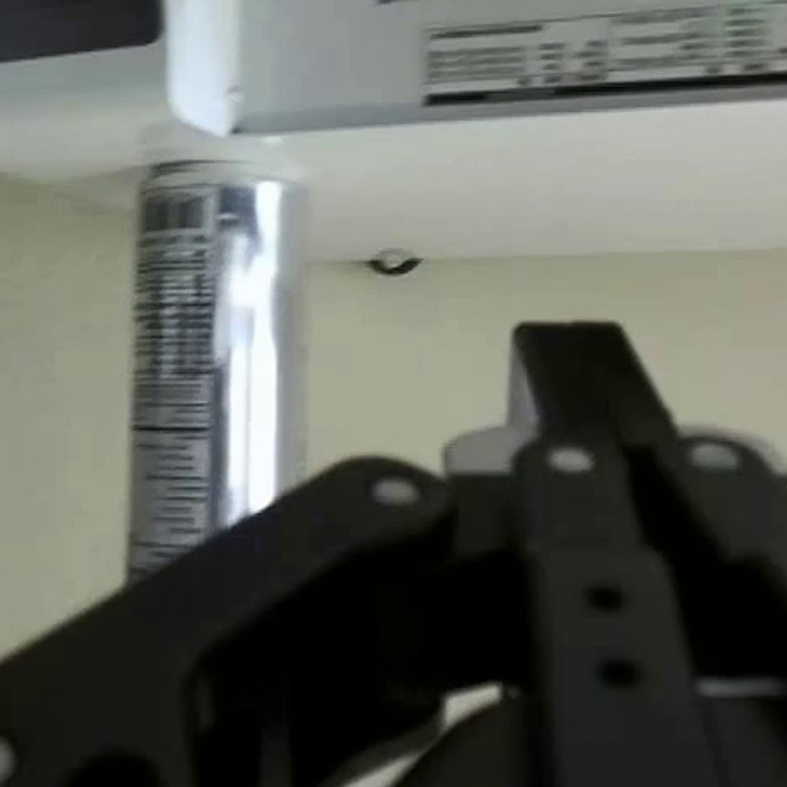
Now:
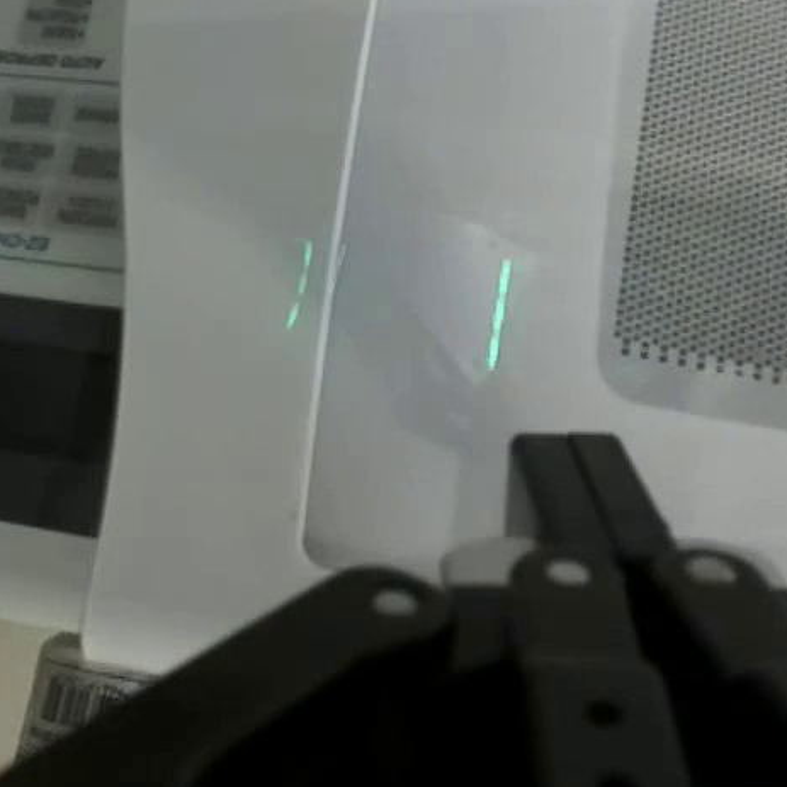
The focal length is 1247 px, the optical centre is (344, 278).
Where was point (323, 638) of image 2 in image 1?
on the gripper
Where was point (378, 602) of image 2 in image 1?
on the gripper
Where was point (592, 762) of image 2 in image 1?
on the gripper
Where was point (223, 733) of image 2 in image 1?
on the gripper
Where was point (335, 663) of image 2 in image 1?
on the gripper
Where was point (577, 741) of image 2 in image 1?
on the gripper
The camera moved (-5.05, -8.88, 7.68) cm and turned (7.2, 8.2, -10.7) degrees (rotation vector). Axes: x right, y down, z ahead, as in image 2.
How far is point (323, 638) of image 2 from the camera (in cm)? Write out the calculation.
Same point in image 1: it moves with the camera, so can't triangulate
Depth by eye ≈ 10.6 cm
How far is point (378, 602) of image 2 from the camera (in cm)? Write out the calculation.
Same point in image 1: it moves with the camera, so can't triangulate
Depth by eye ≈ 11.2 cm
